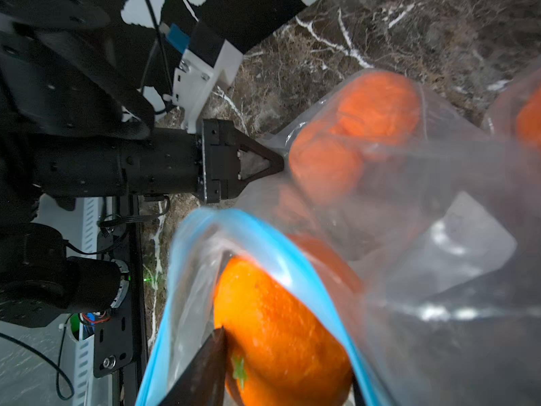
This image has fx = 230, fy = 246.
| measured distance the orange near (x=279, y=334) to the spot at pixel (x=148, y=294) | 30 centimeters |
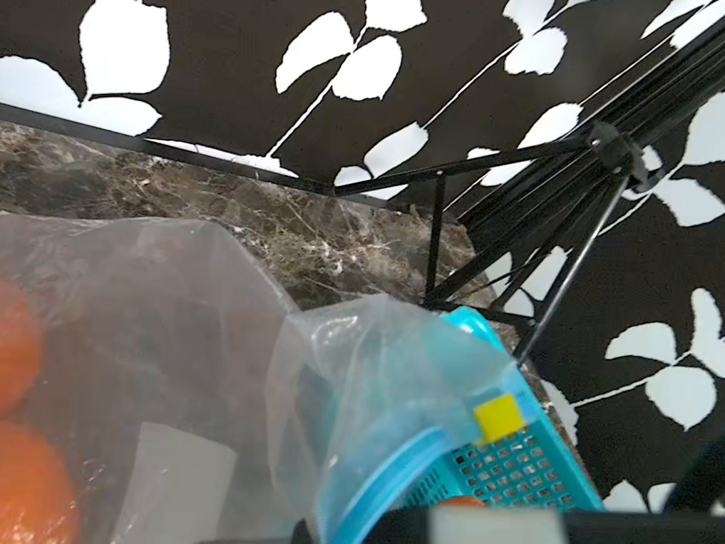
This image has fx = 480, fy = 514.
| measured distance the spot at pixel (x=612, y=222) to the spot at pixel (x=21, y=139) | 77 centimeters |
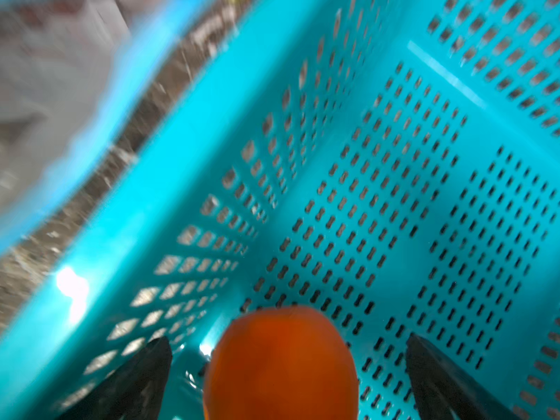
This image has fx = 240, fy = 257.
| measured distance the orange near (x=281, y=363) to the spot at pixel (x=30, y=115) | 21 centimeters |
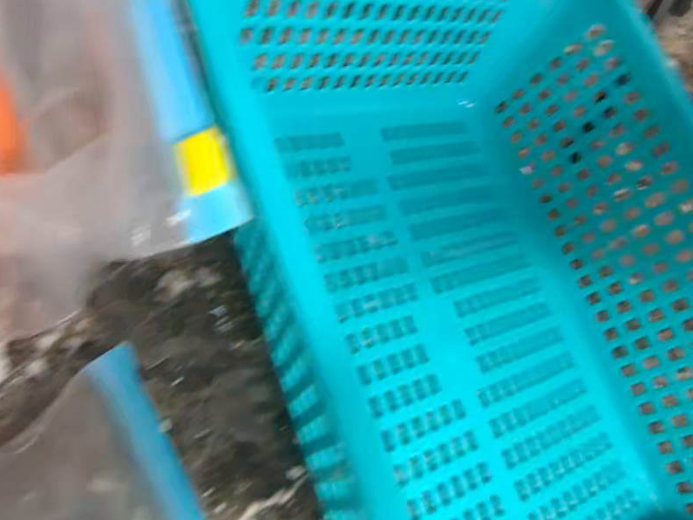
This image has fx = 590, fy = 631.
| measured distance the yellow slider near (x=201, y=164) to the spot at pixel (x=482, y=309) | 22 centimeters |
